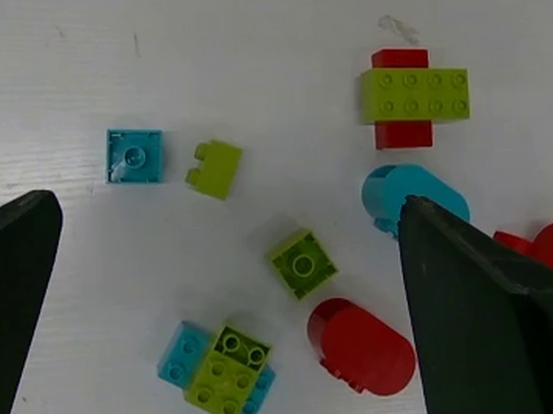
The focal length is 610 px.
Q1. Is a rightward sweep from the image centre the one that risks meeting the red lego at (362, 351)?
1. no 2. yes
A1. 2

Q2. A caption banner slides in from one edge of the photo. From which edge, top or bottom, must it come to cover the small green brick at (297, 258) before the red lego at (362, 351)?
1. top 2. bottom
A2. 1

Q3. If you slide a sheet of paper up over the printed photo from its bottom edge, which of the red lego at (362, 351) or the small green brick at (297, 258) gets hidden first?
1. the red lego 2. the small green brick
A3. 1

